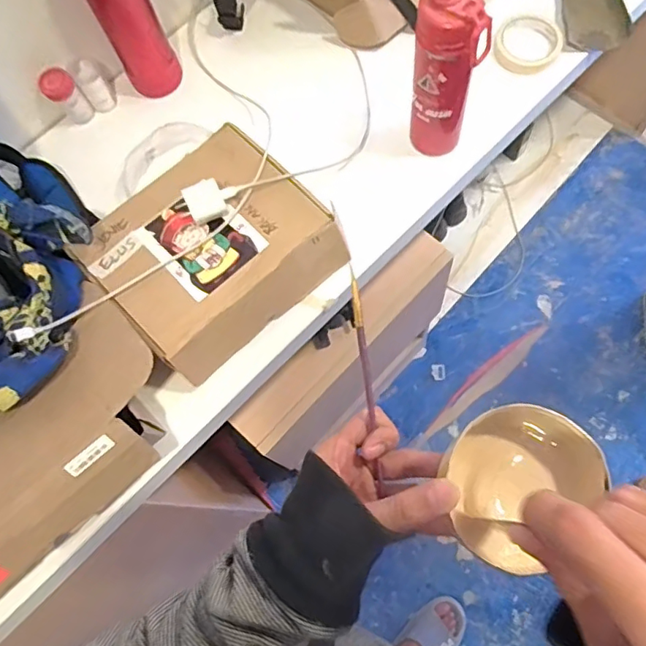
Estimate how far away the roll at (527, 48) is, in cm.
77.6
